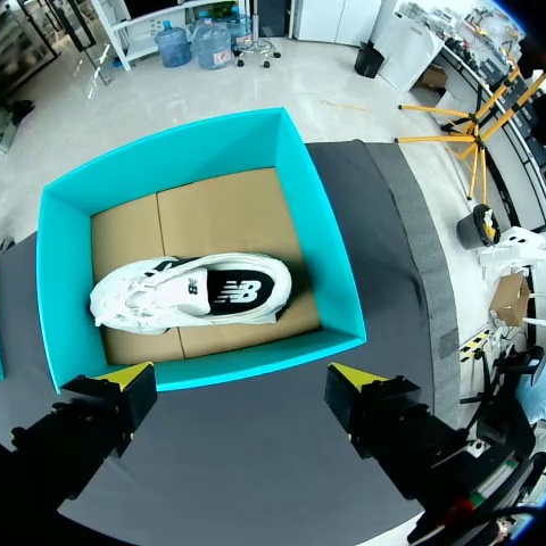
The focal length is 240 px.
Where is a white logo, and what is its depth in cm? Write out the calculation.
Position in the image: (242, 292)
Opposite edges: (221, 291), (257, 291)
Span in pixels = 257 − 221 = 36 px
Actual span ≈ 4.7 cm
Depth = focal length × actual span / span in pixels = 240 × 4.7 / 36 = 31.3 cm
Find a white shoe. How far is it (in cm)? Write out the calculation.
Position in the image: (149, 296)
Opposite edges: (187, 259), (193, 326)
Span in pixels = √((193 − 187)² + (326 − 259)²) = 67 px
Actual span ≈ 7.6 cm
Depth = focal length × actual span / span in pixels = 240 × 7.6 / 67 = 27.2 cm
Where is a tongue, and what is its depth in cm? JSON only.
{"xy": [184, 292], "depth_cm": 26.3}
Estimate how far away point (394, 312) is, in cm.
34.5
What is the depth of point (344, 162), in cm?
38.4
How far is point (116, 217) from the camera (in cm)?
37.7
